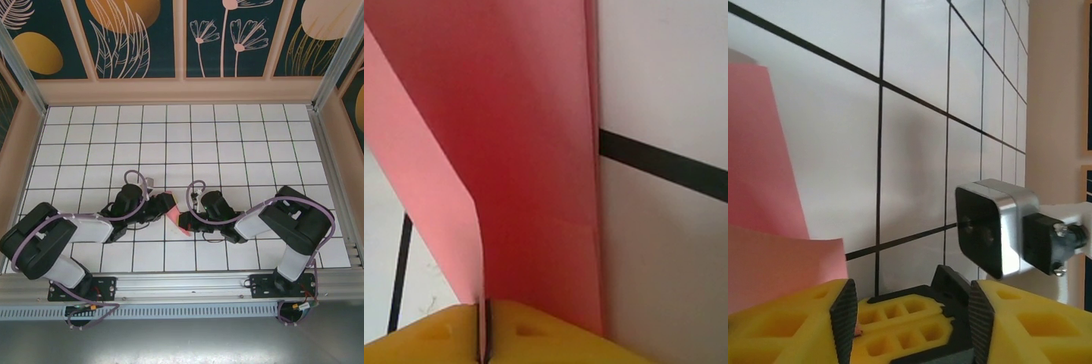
> Estimate the camera's range to the surface at (583, 166). Use mm. Number only.
87
> The sheet @ (447, 4) is how far from the camera, in mm? Number only.
95
> farther from camera: the surface at (380, 213) than the surface at (675, 297)?
Yes
> What is the range offset of the surface at (372, 102) behind the surface at (592, 33), in mm? Number only.
27
> From the camera, how far is the surface at (687, 301), in mm? Number only.
79
> Tell me the distance between the camera and the surface at (574, 112). Use mm. Number only.
87
> If you measured straight from the sheet @ (447, 4) to the surface at (380, 213) with a ruler, what would you get, in mm? Number only.
63
